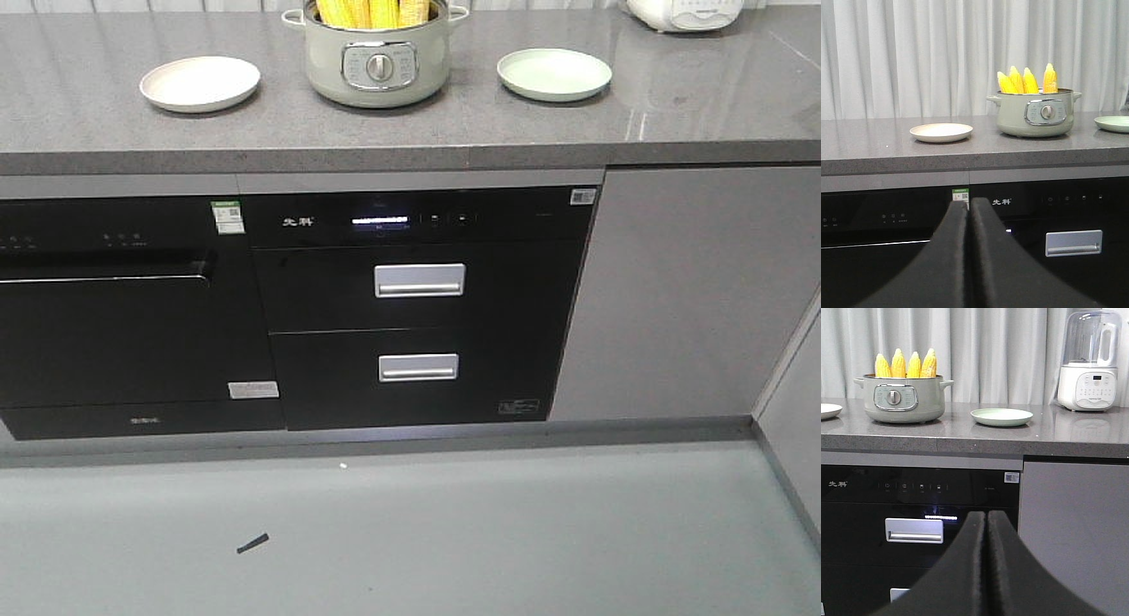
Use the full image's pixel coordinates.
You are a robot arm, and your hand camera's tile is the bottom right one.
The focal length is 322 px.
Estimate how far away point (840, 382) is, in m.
1.43
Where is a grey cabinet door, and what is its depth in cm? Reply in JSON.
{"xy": [1098, 536], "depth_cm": 90.2}
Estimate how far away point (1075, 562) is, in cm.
93.1
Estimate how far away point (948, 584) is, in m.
0.07
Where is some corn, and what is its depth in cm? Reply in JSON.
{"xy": [914, 367], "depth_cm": 105.1}
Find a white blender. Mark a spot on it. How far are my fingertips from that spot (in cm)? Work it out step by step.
Where the fingertips would meet: pixel (988, 535), depth: about 12.0 cm
White blender: pixel (1088, 363), depth: about 121.2 cm
Ahead = object depth - fingertip depth = 121.2 - 12.0 = 109.2 cm
Right of the fingertips: about 37.5 cm
Down from the fingertips: about -37.1 cm
Total distance = sqrt(ahead^2 + right^2 + down^2) = sqrt(109.2^2 + 37.5^2 + (-37.1)^2) = 121.3 cm
